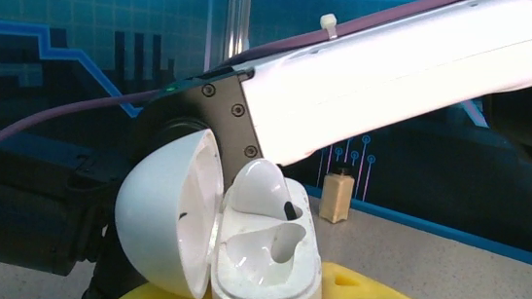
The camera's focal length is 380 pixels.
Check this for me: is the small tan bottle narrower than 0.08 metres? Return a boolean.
true

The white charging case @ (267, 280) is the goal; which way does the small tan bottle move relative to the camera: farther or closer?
closer

